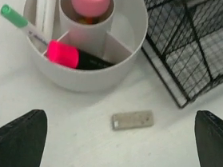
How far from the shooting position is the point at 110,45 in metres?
0.382

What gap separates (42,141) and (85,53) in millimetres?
238

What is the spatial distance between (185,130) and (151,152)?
58mm

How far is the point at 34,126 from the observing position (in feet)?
0.445

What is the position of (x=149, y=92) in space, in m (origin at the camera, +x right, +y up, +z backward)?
(0.054, -0.013, -0.446)

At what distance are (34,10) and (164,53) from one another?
0.171 metres

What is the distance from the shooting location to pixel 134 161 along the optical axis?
0.409m

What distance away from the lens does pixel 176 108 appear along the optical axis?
1.449 feet

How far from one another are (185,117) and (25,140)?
0.343 m

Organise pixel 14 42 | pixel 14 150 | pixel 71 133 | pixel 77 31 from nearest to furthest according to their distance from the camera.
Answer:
pixel 14 150
pixel 77 31
pixel 71 133
pixel 14 42

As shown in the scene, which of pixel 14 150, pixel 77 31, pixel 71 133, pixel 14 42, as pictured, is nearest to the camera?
pixel 14 150

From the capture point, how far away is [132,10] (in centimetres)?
40.5

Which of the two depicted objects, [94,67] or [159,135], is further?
[159,135]

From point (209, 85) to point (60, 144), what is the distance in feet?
0.662

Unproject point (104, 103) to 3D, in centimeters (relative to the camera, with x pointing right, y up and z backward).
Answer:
(-0.9, -2.7, -43.3)

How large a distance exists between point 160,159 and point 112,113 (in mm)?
89

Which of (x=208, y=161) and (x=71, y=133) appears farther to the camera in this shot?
(x=71, y=133)

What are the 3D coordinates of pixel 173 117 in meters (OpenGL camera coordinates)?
(0.088, -0.048, -0.436)

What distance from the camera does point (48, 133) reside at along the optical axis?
0.411m

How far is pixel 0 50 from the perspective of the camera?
1.463 feet

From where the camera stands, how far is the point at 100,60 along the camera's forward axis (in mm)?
387

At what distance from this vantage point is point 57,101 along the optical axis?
1.403 ft
